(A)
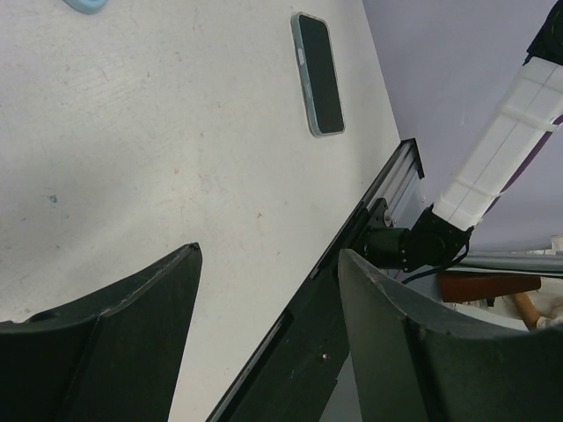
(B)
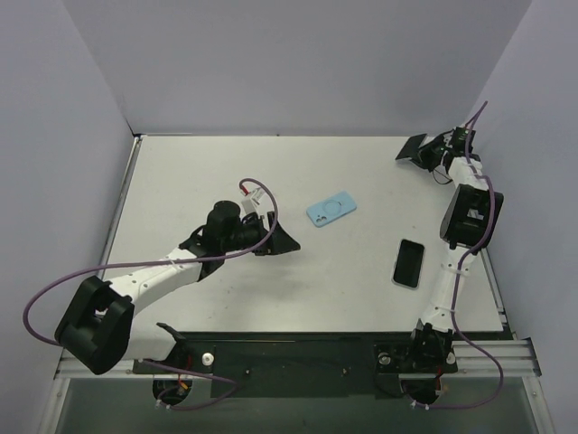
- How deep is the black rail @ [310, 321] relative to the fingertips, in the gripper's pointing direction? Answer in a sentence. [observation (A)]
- Measured along the approach axis, the fingertips are short of the black rail @ [310, 321] by 85 millimeters.
